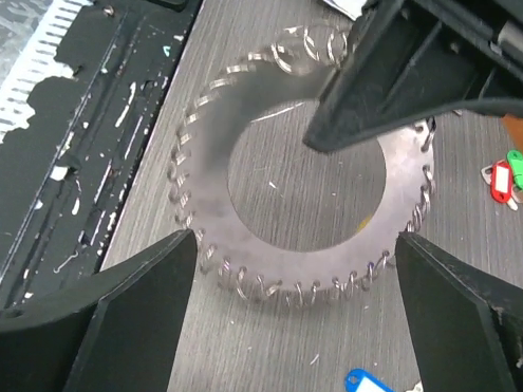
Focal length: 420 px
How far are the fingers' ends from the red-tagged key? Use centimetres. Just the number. 35.8
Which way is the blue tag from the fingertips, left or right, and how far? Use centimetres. right 5.3
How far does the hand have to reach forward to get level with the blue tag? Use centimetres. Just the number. 0.5
